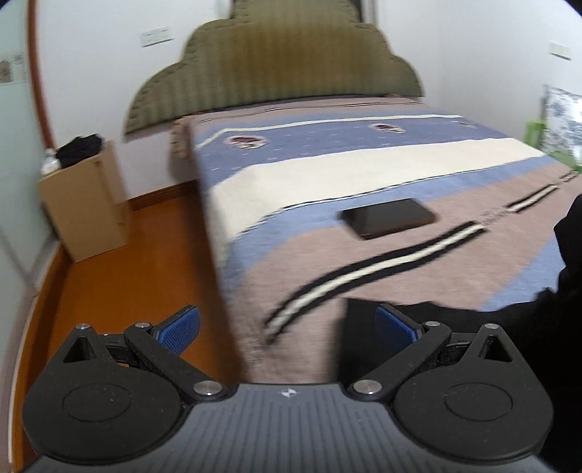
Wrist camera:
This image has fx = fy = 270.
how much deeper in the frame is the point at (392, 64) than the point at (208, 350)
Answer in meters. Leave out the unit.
0.817
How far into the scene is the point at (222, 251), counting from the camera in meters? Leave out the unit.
0.456
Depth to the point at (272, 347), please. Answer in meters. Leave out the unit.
0.276
